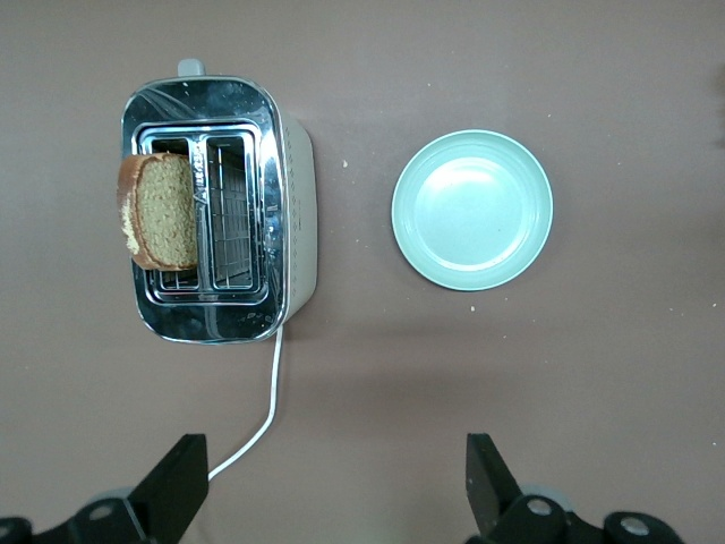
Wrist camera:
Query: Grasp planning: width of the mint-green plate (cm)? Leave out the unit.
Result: 19.8
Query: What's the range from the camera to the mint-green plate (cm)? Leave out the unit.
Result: 56.0
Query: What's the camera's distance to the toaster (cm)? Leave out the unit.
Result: 39.4
